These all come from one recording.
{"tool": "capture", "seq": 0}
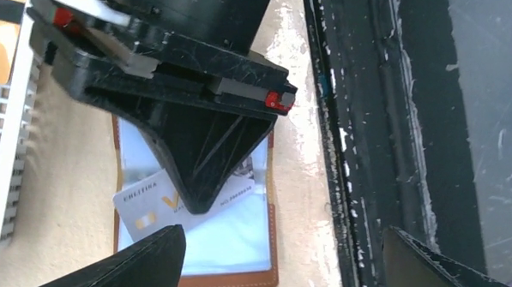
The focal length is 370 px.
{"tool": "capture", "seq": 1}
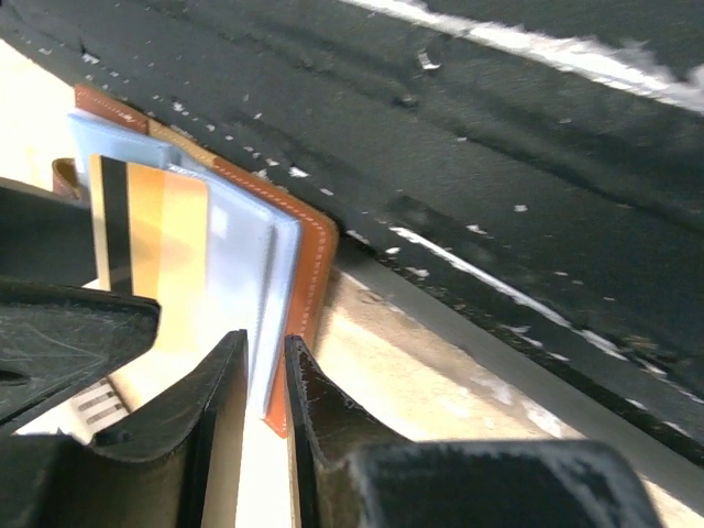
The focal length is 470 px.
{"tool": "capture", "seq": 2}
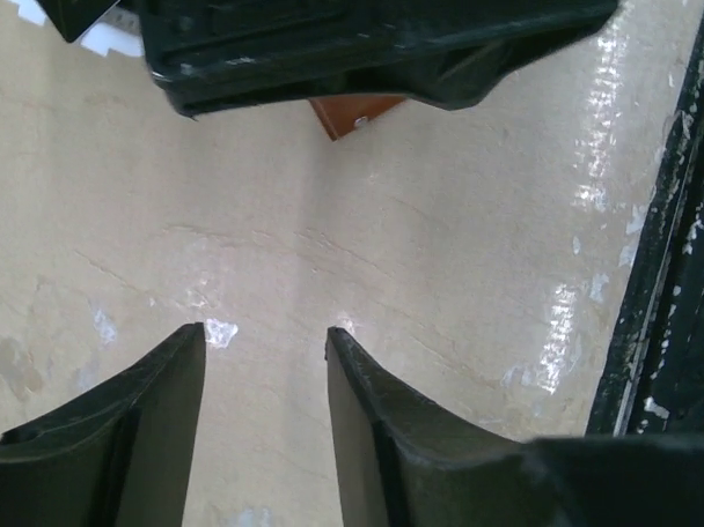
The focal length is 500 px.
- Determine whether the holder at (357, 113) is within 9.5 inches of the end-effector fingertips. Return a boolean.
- true
